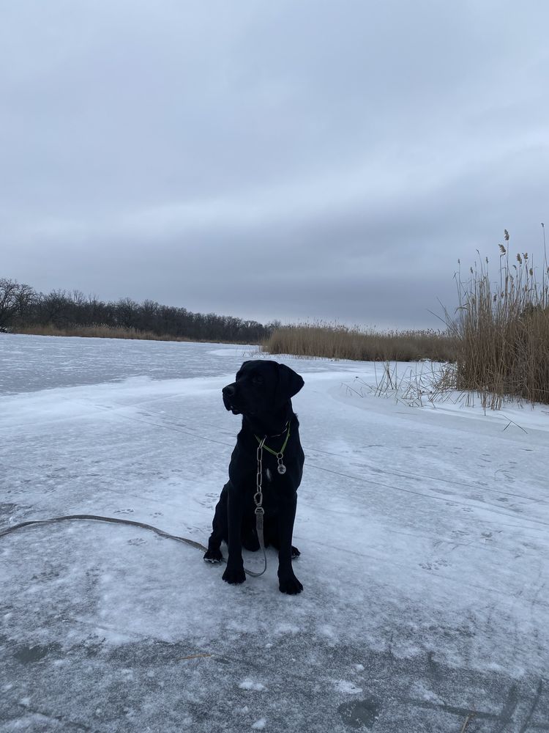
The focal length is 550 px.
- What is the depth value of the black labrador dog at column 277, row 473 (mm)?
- 1811 mm
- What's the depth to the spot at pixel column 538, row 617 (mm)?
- 1639 mm
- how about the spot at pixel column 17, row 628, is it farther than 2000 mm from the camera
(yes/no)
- No
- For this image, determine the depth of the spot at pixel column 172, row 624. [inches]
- 60 in
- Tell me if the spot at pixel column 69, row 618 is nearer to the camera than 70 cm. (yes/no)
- No
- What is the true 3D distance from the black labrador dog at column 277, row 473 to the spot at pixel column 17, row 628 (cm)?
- 85 cm
